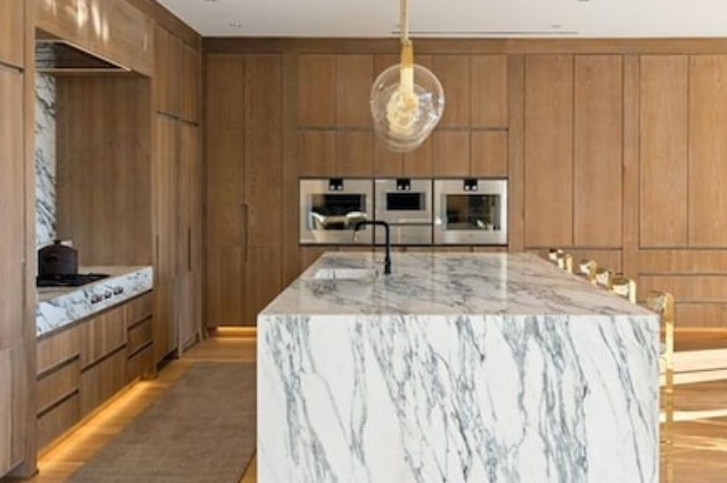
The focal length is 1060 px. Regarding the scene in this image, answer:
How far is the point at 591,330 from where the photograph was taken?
153 inches

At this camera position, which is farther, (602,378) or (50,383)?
(50,383)

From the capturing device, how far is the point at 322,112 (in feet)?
30.0

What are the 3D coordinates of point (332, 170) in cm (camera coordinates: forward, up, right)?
(919, 61, -26)

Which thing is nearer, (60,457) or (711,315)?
(60,457)

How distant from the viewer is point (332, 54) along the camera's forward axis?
9.10m

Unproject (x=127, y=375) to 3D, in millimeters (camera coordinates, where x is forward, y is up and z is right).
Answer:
(6625, -825, -1450)

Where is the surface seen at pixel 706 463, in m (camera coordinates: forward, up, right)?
(4.94, -1.04, 1.60)

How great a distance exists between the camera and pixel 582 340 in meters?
3.88

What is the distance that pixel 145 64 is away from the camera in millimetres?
7086

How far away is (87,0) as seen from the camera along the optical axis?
5.76m

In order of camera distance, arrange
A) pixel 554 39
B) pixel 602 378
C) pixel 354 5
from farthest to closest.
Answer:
pixel 554 39
pixel 354 5
pixel 602 378

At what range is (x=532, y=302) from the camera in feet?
14.0

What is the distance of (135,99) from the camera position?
7.13 m

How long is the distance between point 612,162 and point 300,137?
2.69 metres

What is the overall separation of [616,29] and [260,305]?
12.3 ft

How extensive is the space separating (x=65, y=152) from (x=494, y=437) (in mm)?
4238

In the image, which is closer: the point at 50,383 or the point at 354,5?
the point at 50,383

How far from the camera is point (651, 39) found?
29.5ft

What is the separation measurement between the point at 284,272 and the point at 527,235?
2129 mm

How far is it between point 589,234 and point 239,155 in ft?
10.2

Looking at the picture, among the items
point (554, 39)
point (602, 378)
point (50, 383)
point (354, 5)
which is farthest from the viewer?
point (554, 39)

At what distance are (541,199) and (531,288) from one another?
177 inches
